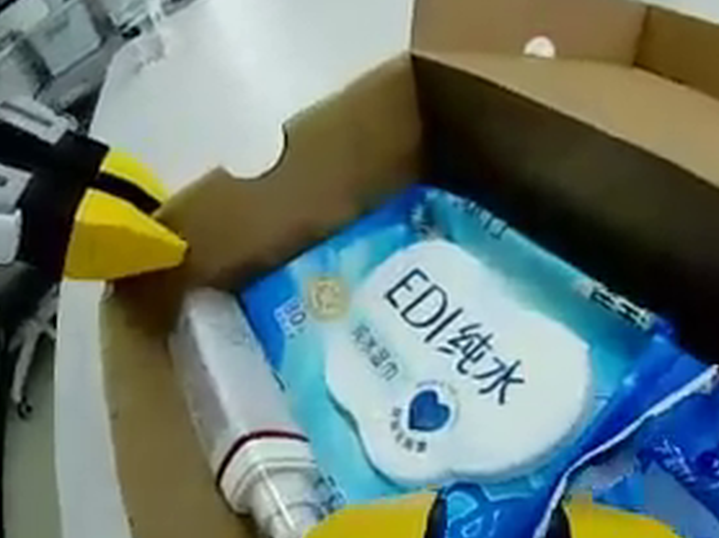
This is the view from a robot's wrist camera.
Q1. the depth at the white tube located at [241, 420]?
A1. ~16.6cm.

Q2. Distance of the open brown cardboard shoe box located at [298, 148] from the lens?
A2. ~21.5cm.

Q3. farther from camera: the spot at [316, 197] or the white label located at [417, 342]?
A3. The spot at [316, 197].

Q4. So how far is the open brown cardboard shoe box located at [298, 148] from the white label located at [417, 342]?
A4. ~9.0cm.

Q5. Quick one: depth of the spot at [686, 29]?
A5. ~23.2cm.

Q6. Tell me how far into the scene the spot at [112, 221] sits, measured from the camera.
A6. ~17.9cm.

